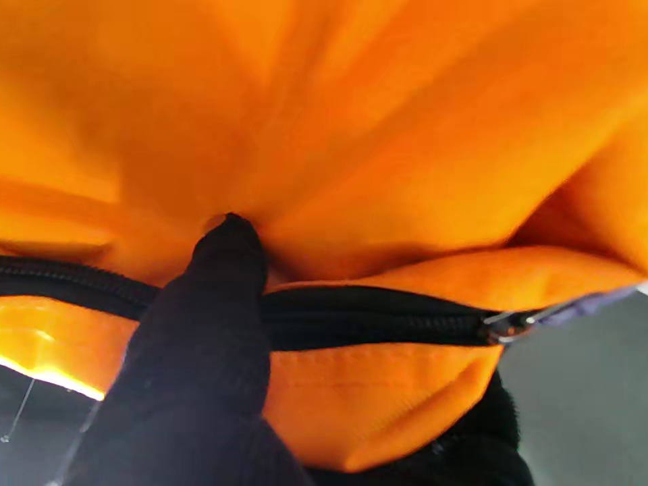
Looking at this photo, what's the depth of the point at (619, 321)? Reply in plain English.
The camera sees the point at (619, 321) at a depth of 0.474 m.
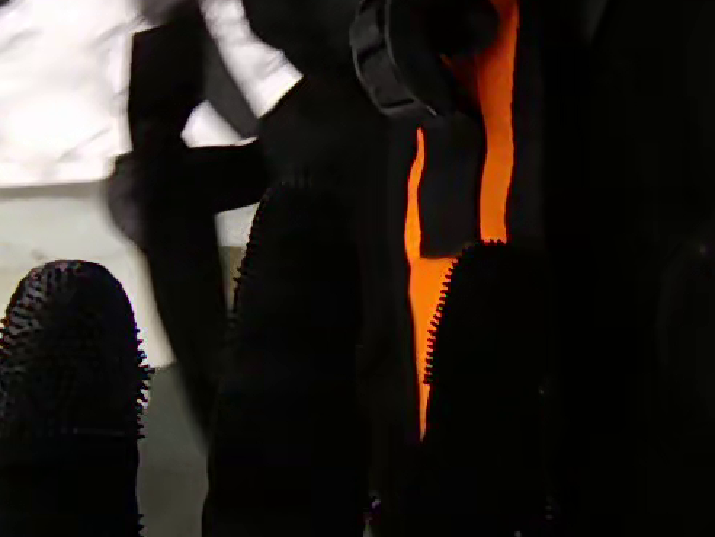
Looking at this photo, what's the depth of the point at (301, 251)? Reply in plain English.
The camera sees the point at (301, 251) at a depth of 0.114 m.
